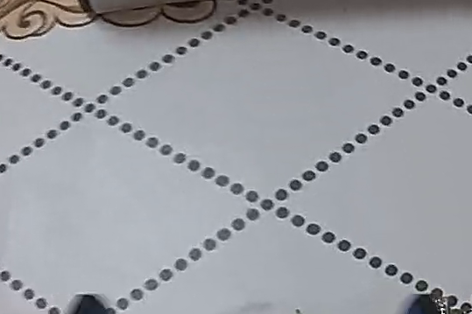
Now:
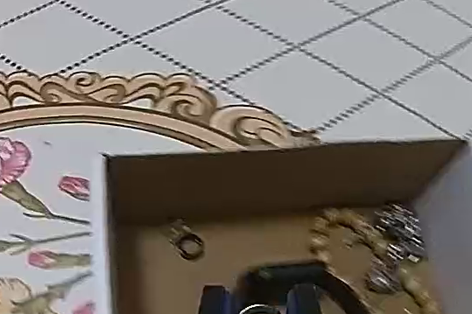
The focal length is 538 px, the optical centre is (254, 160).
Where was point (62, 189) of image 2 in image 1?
out of view
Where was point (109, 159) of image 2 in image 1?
out of view
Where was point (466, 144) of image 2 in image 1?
out of view
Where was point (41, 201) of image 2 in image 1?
out of view
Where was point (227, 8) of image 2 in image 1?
out of view
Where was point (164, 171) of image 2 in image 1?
out of view
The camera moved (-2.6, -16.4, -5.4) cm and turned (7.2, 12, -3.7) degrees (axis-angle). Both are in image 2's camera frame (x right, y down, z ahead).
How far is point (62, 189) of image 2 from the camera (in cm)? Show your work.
Same point in image 1: out of view, so can't triangulate
Estimated depth ≈ 27.2 cm
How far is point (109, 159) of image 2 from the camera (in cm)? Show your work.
Same point in image 1: out of view, so can't triangulate
Estimated depth ≈ 21.2 cm
